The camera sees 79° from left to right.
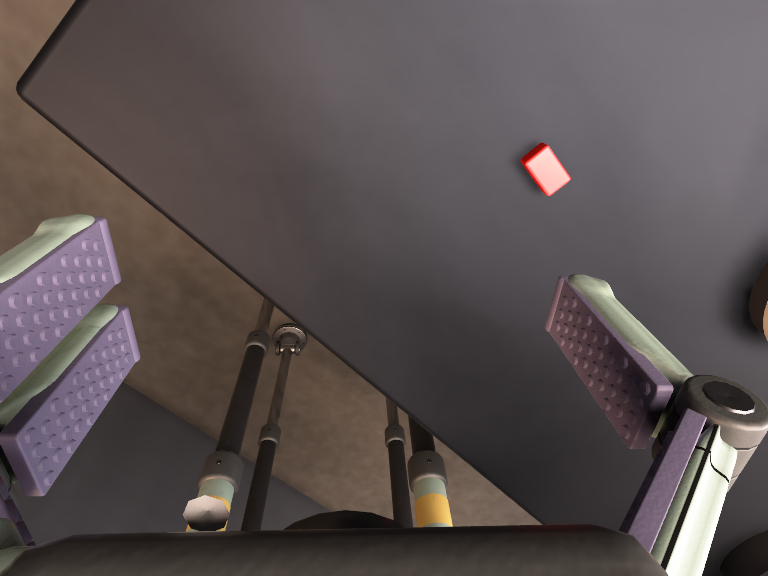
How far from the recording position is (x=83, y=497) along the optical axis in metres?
1.093

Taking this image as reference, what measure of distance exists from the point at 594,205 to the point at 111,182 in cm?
111.0

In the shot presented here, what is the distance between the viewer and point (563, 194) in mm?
315

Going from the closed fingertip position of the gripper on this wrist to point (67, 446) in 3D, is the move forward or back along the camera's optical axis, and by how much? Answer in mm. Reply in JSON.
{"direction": "back", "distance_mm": 29}

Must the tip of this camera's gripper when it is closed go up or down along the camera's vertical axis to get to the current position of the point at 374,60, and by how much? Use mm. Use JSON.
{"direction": "up", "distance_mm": 134}

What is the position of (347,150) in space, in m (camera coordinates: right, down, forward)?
(-0.023, -0.087, 0.293)

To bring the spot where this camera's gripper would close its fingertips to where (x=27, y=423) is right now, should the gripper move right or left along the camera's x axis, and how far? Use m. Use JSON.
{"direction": "left", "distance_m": 0.059}

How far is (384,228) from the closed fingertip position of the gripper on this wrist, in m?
0.193

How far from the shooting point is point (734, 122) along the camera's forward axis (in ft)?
0.977

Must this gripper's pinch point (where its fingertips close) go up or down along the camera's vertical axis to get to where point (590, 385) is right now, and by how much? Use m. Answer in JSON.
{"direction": "down", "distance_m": 0.022}

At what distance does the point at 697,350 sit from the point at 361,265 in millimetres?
295

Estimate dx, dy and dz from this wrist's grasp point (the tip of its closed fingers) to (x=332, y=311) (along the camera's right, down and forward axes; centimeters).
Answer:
(-2.8, 1.5, 21.9)

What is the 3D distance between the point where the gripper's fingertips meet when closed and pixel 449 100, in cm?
19.6

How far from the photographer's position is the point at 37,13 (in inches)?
35.97

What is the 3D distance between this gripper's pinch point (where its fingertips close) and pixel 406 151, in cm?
18.8

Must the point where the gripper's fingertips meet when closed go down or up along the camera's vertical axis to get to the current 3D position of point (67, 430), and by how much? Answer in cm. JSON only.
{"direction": "down", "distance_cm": 2.9}

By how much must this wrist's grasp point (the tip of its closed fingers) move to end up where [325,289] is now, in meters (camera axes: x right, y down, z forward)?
(-0.032, -0.001, 0.209)

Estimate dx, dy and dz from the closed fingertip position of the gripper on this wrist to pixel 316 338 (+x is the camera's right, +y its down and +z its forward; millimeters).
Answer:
(-42, 37, 232)

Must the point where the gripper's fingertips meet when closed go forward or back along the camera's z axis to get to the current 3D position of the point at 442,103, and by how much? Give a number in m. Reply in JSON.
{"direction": "forward", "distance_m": 0.150}

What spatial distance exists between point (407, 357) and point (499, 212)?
13.7cm
